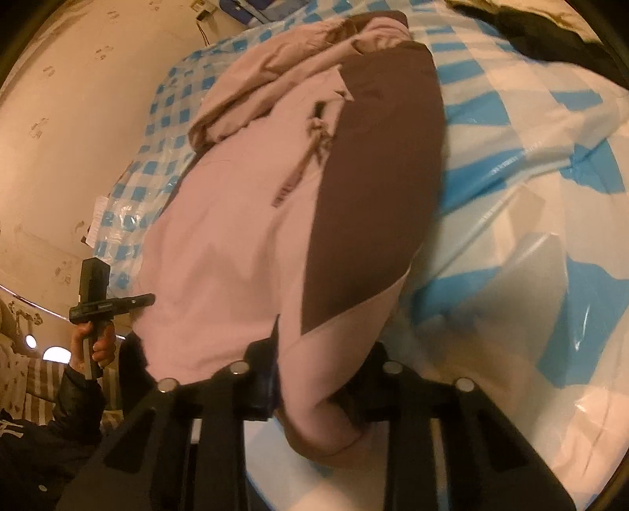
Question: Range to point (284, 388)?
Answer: 8.1 cm

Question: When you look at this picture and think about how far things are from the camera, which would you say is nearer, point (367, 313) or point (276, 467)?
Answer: Point (367, 313)

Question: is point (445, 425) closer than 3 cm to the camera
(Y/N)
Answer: N

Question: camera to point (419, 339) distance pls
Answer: 10.5 cm

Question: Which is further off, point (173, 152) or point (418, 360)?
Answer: Point (173, 152)

